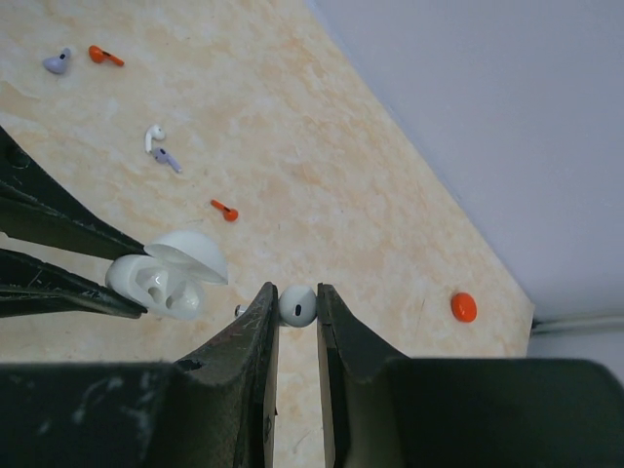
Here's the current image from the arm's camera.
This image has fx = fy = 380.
how far away is the surface at <281, 260> from the surface at <514, 232>
A) 87.2 centimetres
B) 28.0 centimetres
C) 49.4 centimetres
C
Hey, which is nearer the camera, the surface at <302, 411> or the surface at <536, 155>?
A) the surface at <302, 411>
B) the surface at <536, 155>
A
Where along the depth axis is the surface at <545, 305>, counting from the camera?
A) 34.3 centimetres
B) 78.4 centimetres
C) 118.6 centimetres
D) 51.9 centimetres
B
How far do you reckon the surface at <302, 411> is from the surface at <408, 75>?
A) 94.0 centimetres
B) 53.1 centimetres
C) 166.4 centimetres
B
Going by depth from the camera, is the surface at <281, 260> the nearer one relative to the surface at <263, 77>?
A) Yes
B) No
A
